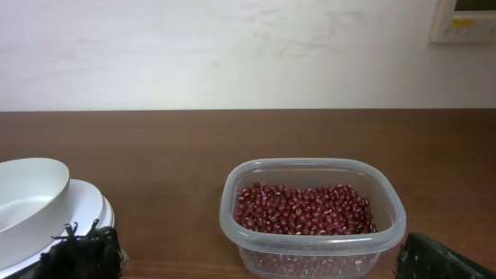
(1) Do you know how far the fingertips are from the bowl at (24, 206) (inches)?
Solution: 12.9
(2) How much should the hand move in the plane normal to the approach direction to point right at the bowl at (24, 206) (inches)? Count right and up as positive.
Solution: -10.0, -4.8
